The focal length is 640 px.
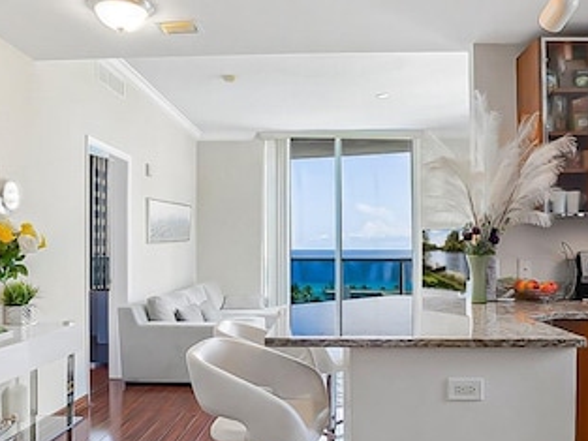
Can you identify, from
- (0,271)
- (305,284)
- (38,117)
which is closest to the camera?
(0,271)

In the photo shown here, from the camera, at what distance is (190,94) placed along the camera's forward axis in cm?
653

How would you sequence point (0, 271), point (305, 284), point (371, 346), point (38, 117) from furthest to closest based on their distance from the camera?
point (305, 284) > point (38, 117) > point (0, 271) > point (371, 346)

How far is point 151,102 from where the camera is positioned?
6.57 metres

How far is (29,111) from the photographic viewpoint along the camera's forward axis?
4.17 metres

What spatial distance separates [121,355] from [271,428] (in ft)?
13.0

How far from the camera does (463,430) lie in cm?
221

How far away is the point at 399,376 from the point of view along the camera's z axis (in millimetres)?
2233

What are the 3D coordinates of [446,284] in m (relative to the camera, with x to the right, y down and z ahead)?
(2.11, 0.89, 8.73)

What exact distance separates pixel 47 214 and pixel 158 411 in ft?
5.44

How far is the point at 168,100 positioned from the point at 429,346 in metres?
5.17

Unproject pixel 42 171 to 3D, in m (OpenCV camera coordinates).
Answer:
(-1.67, -0.32, 4.32)

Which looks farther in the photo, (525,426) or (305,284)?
(305,284)

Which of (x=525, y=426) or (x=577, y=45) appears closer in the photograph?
(x=525, y=426)

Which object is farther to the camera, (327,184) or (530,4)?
(327,184)

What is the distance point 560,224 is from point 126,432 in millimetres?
3101

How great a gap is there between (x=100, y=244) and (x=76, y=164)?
1823mm

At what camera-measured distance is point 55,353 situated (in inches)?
138

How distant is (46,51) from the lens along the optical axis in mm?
4040

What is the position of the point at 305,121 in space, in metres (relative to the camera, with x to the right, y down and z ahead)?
(0.14, -1.19, 7.82)

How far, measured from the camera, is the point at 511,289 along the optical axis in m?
3.67

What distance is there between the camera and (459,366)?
2.22m

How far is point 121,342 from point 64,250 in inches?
55.2
